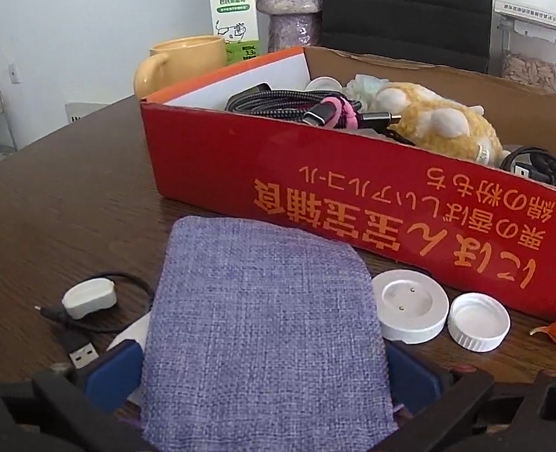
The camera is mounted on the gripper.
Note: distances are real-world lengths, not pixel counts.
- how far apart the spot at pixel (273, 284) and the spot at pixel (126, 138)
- About 293 millimetres
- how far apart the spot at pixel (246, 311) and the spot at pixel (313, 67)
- About 318 millimetres
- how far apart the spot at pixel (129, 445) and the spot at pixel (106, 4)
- About 1132 millimetres
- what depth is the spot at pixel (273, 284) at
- About 174 millimetres
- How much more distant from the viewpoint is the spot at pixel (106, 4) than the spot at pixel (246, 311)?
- About 725 millimetres
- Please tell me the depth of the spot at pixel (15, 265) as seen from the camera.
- About 221 millimetres
